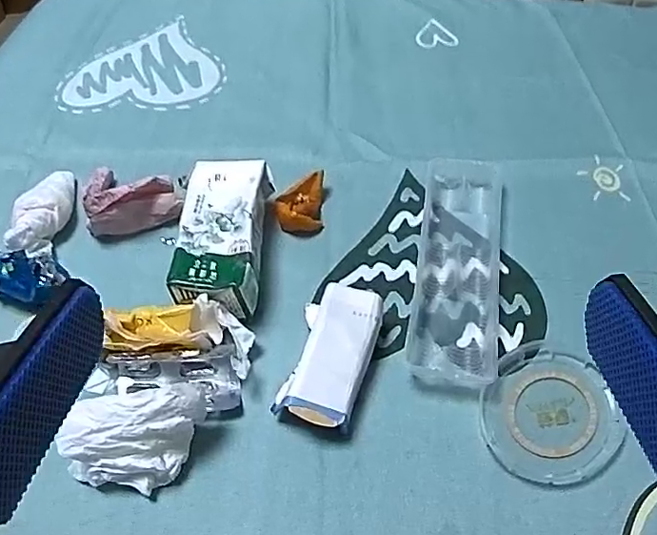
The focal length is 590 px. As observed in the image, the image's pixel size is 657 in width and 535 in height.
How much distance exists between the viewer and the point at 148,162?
0.448 metres

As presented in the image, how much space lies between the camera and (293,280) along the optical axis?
0.383 meters

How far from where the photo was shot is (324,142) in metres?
0.459

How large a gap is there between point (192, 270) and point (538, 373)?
0.213m

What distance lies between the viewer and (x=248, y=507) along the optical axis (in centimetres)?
29.6

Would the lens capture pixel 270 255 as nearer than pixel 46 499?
No

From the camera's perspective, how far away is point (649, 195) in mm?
416

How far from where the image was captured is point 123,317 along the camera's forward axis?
0.342m

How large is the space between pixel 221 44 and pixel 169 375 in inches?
13.88

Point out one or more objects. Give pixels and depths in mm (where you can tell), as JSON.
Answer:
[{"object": "glass ashtray", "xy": [555, 416]}, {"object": "clear plastic tray", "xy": [460, 268]}, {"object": "tissue", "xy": [131, 435], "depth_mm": 281}, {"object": "white box", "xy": [336, 359], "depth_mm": 320}]

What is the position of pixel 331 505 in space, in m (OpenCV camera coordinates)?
(0.001, 0.129, 0.297)

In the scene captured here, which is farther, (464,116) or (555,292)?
(464,116)

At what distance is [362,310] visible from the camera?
0.336m

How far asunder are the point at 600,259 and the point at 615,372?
1.016 feet

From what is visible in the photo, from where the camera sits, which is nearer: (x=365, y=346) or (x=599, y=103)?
(x=365, y=346)

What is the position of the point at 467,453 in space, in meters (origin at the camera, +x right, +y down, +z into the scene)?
(0.075, 0.106, 0.311)

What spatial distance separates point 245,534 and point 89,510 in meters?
0.087

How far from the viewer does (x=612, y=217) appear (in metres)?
0.405
